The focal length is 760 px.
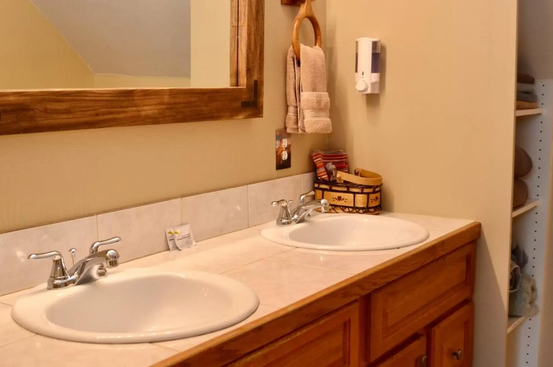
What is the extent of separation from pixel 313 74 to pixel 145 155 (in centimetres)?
69

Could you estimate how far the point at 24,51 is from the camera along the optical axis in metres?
1.56

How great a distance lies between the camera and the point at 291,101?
235cm

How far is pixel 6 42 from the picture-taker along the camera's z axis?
1513 millimetres

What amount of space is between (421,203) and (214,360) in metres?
1.35

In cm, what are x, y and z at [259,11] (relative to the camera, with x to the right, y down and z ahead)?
(-5, -50, 219)

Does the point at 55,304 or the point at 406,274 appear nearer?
the point at 55,304

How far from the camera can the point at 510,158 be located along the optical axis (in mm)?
2331

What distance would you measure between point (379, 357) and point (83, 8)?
3.60 ft

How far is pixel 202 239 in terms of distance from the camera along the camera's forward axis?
206 cm

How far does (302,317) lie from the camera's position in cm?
153

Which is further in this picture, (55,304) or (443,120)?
(443,120)

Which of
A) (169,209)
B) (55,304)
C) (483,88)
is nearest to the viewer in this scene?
(55,304)

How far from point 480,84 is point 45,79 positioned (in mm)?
1342

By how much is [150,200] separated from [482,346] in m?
1.21

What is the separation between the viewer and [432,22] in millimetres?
2396

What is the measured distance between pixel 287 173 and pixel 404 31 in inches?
23.1

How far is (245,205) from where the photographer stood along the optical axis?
7.28ft

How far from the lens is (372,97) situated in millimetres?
2529

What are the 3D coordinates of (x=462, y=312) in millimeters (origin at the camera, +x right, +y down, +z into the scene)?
(559, 388, 2325)

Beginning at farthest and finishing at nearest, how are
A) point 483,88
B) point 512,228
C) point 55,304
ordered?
point 512,228 → point 483,88 → point 55,304

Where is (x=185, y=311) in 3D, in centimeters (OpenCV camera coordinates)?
(-20, 28, 165)

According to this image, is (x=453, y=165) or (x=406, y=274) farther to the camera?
(x=453, y=165)
